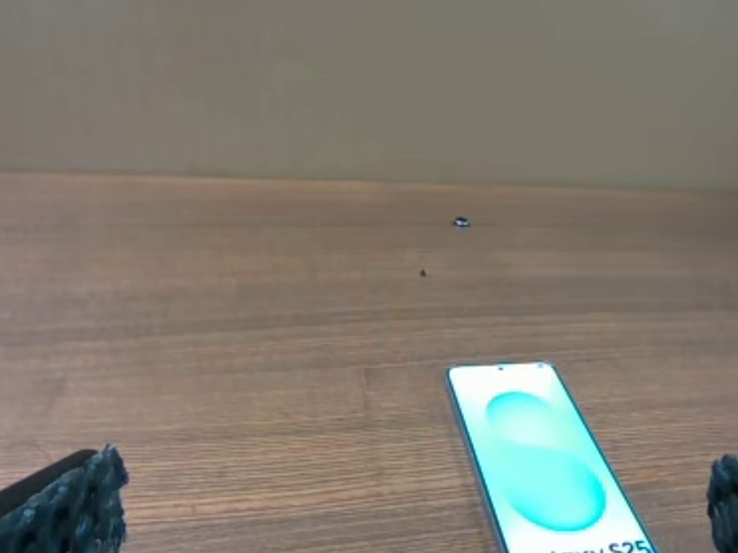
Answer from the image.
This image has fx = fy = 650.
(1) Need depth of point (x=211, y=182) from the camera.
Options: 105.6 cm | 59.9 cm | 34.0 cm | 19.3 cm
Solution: 59.9 cm
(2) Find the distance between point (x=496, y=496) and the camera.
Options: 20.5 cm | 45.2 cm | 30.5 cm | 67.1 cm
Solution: 30.5 cm
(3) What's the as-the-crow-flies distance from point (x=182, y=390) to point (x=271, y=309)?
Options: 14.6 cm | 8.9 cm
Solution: 8.9 cm
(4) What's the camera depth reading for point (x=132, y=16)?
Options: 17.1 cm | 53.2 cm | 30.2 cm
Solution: 53.2 cm
